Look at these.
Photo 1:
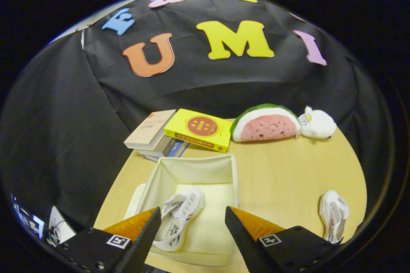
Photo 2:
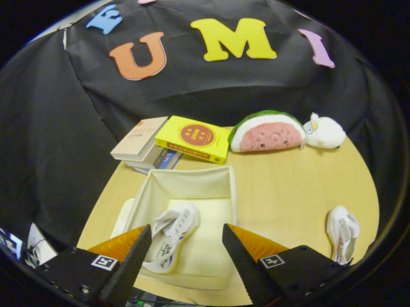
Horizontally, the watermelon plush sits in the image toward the right.
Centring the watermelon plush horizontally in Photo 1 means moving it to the left.
